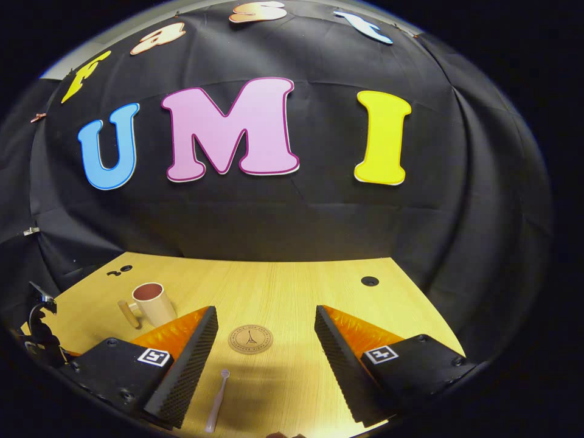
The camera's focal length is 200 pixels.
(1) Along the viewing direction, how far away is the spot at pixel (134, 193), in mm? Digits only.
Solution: 457
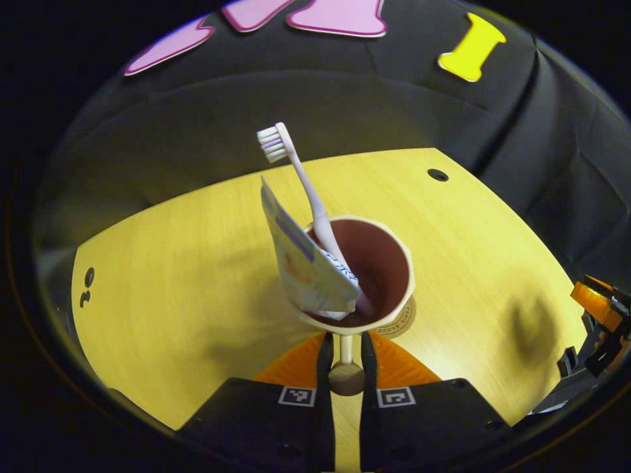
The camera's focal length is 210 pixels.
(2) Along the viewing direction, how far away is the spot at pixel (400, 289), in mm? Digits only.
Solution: 111
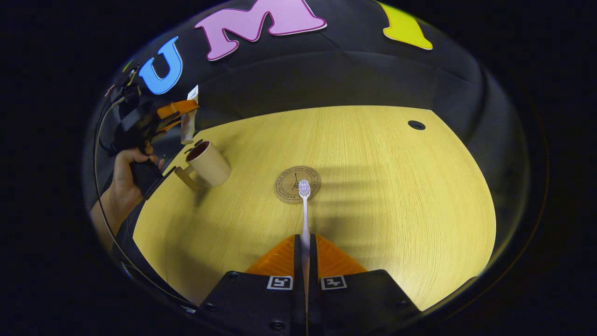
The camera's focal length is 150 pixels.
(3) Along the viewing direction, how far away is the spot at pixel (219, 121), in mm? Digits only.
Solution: 565
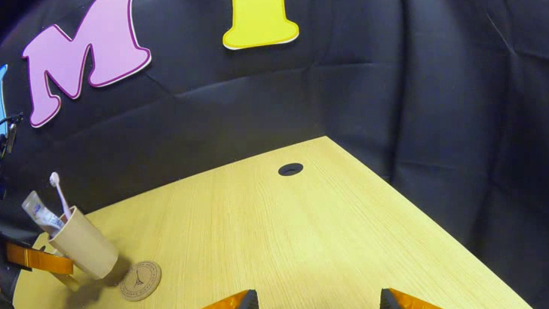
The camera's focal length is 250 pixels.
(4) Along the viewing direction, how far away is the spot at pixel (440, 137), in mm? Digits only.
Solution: 503
